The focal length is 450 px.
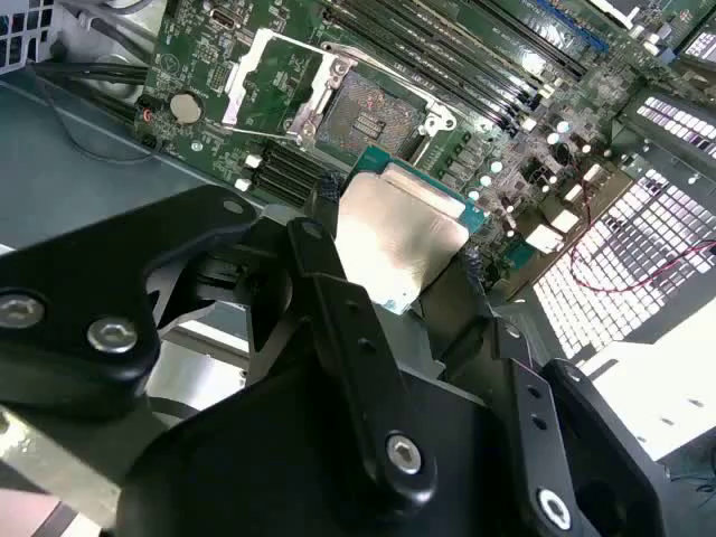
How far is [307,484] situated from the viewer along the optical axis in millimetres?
60

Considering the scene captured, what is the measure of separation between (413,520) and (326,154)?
280mm

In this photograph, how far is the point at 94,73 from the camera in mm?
297

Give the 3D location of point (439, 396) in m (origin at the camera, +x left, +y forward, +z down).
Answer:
(-0.016, 0.087, 0.026)

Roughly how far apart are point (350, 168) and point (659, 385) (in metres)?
0.397

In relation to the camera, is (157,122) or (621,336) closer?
(621,336)

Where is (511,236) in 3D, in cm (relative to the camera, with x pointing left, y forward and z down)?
(-12.2, 34.8, -2.3)

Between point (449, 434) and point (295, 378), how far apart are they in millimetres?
30

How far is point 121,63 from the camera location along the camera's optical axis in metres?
0.300

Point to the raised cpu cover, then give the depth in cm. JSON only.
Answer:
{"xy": [273, 79], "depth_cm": 28.9}

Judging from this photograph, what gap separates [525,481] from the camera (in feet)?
0.228

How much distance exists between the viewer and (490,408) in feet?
0.299

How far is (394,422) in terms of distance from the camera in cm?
6.6

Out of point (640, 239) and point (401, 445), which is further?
point (640, 239)

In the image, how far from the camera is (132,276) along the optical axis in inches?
2.86

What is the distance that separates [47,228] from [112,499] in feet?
0.655

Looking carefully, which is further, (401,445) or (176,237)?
(176,237)

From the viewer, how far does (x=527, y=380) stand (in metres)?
0.096
